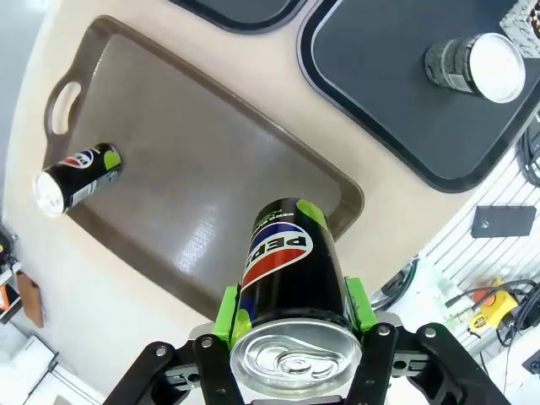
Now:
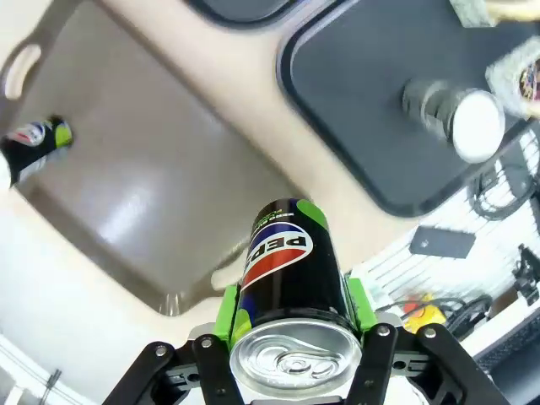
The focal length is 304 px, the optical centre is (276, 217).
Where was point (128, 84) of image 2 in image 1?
[168, 104]
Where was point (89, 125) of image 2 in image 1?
[136, 148]
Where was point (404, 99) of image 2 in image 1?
[427, 66]
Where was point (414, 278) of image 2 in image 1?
[481, 263]
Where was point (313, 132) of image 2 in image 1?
[349, 119]
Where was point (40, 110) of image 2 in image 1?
[88, 142]
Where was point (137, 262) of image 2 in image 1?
[199, 277]
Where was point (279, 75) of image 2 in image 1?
[303, 68]
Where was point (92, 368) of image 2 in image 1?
hidden
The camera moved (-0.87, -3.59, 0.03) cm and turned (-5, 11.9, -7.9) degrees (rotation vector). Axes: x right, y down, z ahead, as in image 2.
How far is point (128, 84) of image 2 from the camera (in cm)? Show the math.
In image 1: (168, 104)
Lens distortion: too large to triangulate
Estimated depth: about 27.7 cm
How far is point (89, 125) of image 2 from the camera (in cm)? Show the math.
In image 1: (136, 148)
Lens distortion: too large to triangulate
Estimated depth: about 29.7 cm
